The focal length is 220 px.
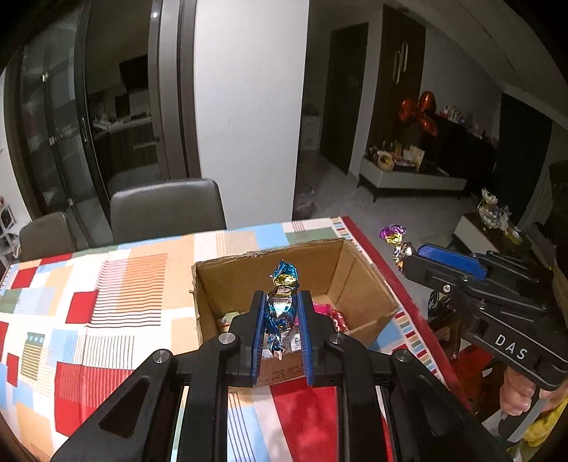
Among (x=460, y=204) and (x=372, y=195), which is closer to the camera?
(x=372, y=195)

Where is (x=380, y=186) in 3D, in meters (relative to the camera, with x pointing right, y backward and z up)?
(1.037, -2.069, 0.574)

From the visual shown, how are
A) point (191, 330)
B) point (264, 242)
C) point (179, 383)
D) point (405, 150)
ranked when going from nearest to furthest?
point (179, 383), point (191, 330), point (264, 242), point (405, 150)

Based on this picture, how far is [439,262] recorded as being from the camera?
11.1 cm

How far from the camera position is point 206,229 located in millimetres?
600

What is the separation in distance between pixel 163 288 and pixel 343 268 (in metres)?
0.365

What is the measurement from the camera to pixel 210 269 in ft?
0.926

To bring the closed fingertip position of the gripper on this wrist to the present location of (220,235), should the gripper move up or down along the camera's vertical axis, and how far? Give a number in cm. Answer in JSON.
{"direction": "up", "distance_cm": 5.2}

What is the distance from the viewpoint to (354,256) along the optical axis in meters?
0.316

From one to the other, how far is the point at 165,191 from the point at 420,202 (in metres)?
2.752

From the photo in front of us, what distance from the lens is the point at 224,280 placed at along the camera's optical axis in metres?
0.306

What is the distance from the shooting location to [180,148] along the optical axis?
3.725ft

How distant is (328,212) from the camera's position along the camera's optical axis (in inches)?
78.07

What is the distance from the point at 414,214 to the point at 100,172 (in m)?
2.906

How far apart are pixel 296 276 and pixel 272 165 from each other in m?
1.245

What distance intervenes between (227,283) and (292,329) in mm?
213

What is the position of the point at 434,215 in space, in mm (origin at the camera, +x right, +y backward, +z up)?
(1832, -2135, 313)

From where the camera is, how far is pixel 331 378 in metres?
0.065

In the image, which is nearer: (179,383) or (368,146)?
(179,383)

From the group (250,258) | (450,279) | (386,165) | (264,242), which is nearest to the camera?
(450,279)

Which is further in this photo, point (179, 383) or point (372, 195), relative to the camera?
point (372, 195)

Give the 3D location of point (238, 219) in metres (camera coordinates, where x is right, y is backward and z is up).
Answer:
(-0.298, -1.481, 0.156)

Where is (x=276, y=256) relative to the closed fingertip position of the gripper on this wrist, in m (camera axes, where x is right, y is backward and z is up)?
(-0.008, -0.177, 0.014)

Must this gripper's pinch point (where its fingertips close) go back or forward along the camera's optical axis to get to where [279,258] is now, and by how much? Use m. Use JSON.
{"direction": "forward", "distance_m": 0.181}

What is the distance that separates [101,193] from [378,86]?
265.2cm

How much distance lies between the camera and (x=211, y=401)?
0.049 meters

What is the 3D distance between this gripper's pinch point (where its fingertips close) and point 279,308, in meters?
0.010
